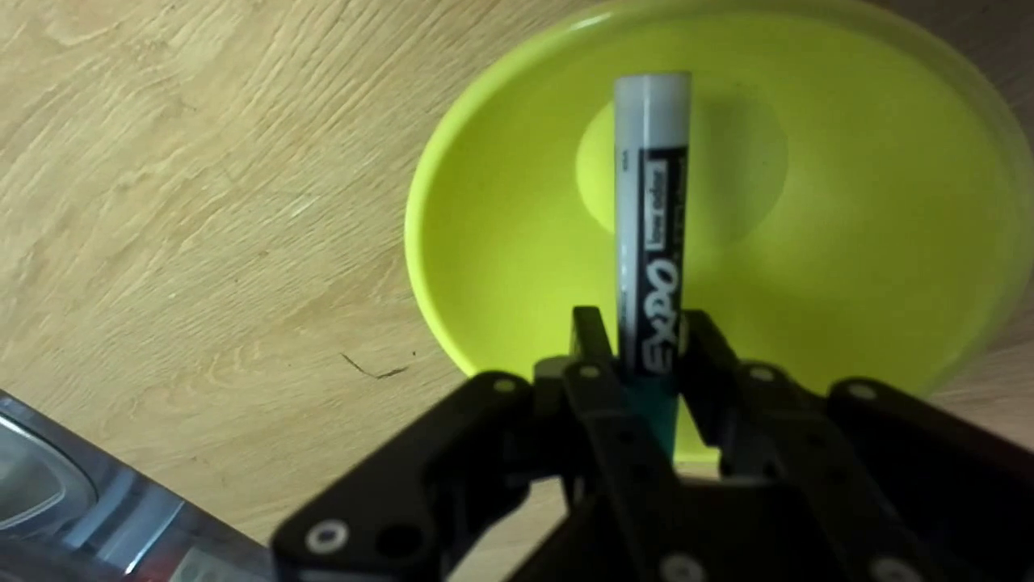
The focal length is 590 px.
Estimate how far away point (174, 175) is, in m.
0.27
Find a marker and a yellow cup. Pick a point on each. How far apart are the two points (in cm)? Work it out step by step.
Marker: pixel (651, 95), depth ≈ 13.1 cm
Yellow cup: pixel (859, 247), depth ≈ 19.0 cm
Gap across the image ≈ 8.5 cm
Depth gap = 19.0 − 13.1 = 5.9 cm
Straight-line distance = √(gap across the image² + depth gap²) = √(8.5² + 5.9²) = 10.3 cm
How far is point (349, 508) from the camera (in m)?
0.09
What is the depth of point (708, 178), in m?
0.22
